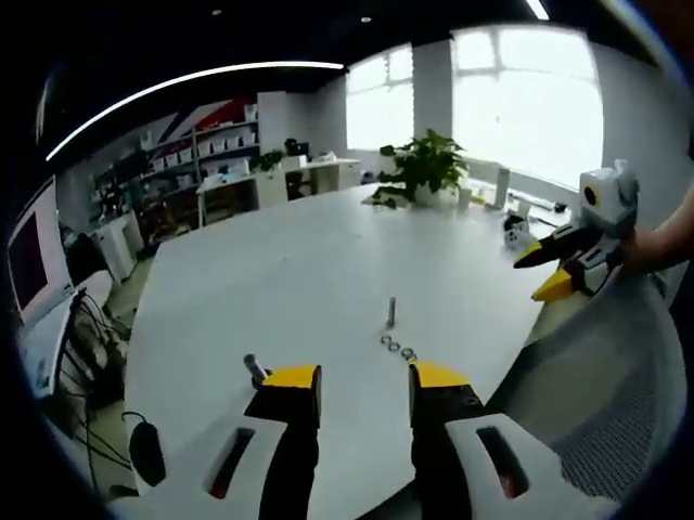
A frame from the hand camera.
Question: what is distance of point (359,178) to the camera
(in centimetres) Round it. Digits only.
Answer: 330

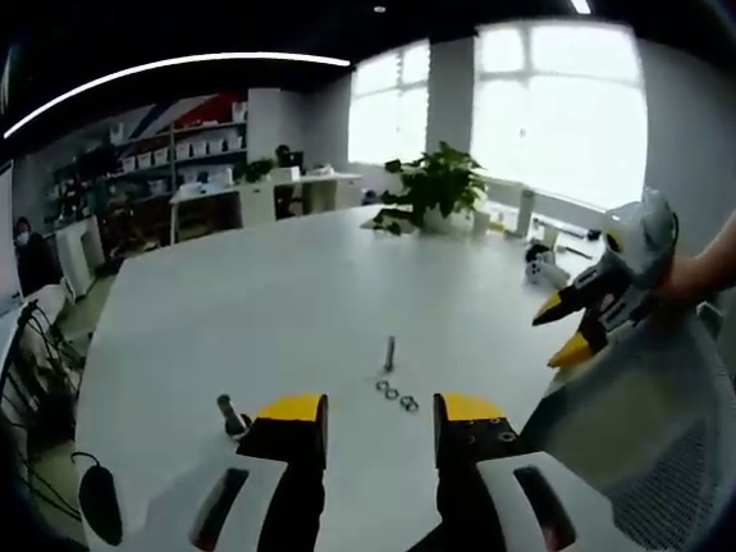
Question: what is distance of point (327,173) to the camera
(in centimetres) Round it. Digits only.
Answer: 339

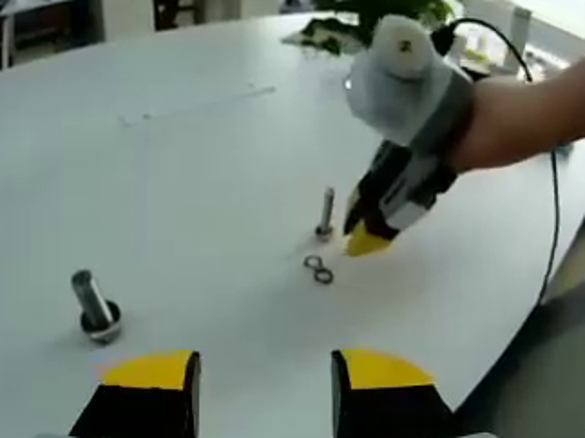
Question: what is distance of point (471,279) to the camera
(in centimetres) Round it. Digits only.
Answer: 37

